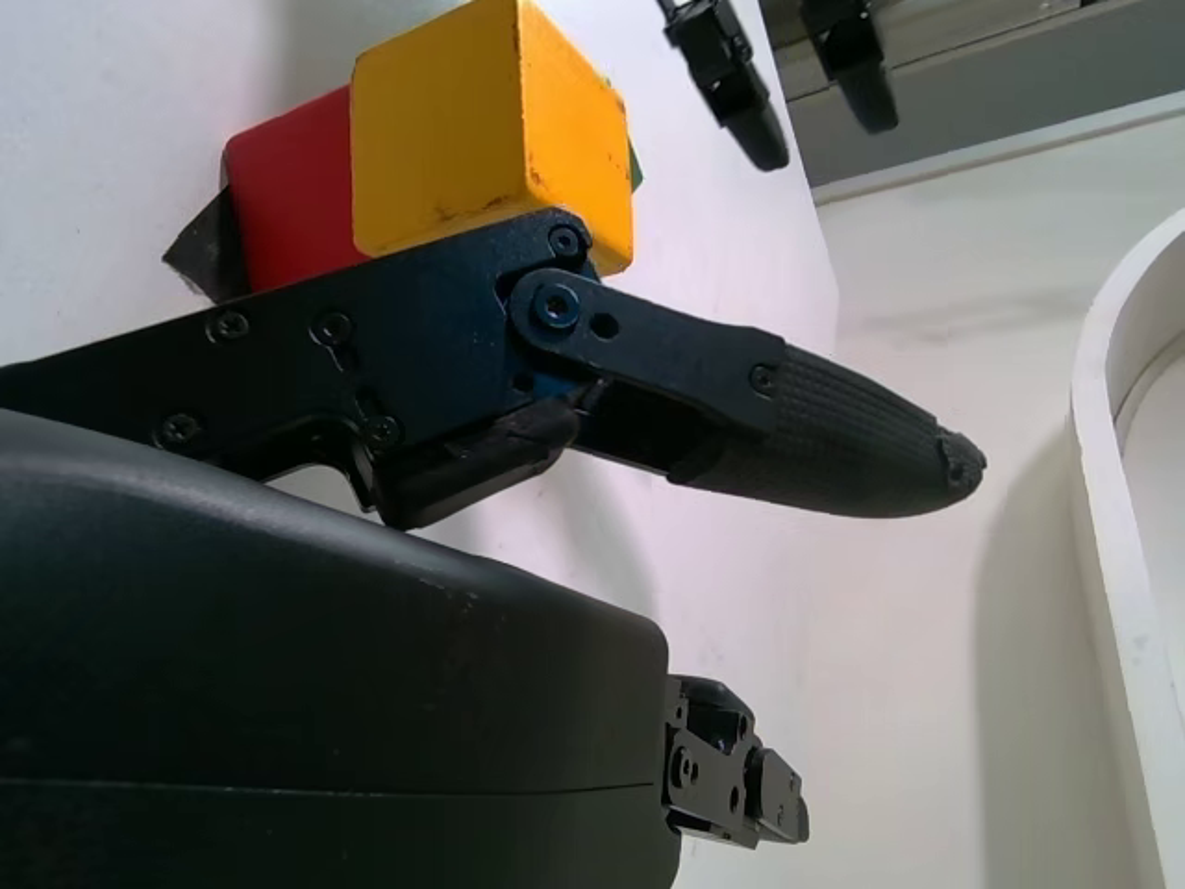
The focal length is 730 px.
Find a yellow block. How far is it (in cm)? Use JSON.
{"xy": [484, 121], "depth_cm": 14.7}
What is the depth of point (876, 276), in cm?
91.0
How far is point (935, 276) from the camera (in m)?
0.88
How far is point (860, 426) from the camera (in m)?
0.10
